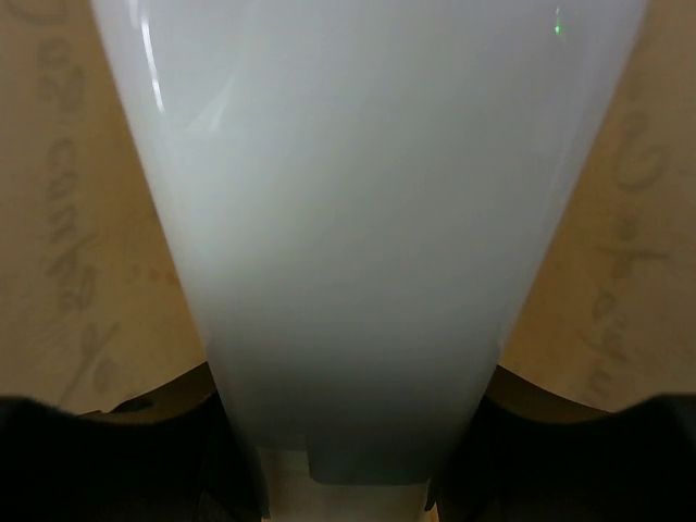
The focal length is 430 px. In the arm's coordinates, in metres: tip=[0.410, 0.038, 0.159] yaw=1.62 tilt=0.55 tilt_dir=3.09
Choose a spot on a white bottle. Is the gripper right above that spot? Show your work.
White bottle: pixel (359, 240)
Where the gripper would land: (347, 321)
Gap right in the picture ≈ -0.001 m
Gap up in the picture ≈ 0.051 m
Picture right, in the arm's axes = (cos(yaw), sin(yaw)) = (cos(1.62), sin(1.62)) = (-0.049, 0.999)
Picture up, in the arm's axes = (-sin(yaw), cos(yaw)) = (-0.999, -0.049)
Move = gap right · picture right + gap up · picture up = -0.001 · (-0.049, 0.999) + 0.051 · (-0.999, -0.049) = (-0.051, -0.003) m
Target = tip + move = (0.410, 0.038) + (-0.051, -0.003) = (0.359, 0.035) m
Distance to move = √((-0.051)² + (-0.003)²) = 0.051 m
Lined up (within 0.02 m)? 0.051 ≥ 0.02, so no
